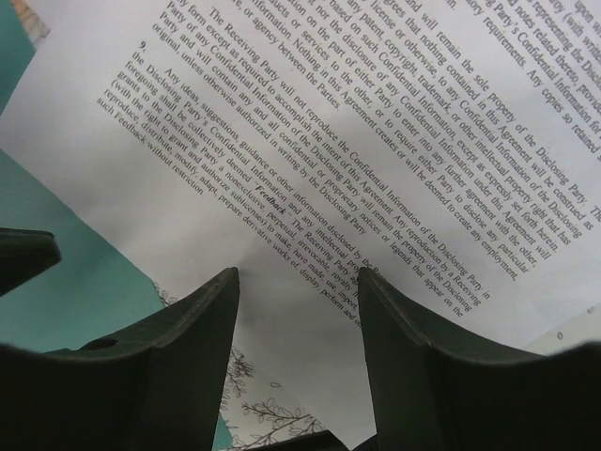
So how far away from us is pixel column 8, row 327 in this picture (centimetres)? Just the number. 18
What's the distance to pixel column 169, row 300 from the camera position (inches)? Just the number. 6
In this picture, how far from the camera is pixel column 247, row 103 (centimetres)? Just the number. 13
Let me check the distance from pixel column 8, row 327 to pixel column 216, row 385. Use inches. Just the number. 6
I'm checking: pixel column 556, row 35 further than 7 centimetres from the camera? Yes.
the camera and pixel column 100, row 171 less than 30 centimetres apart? Yes.
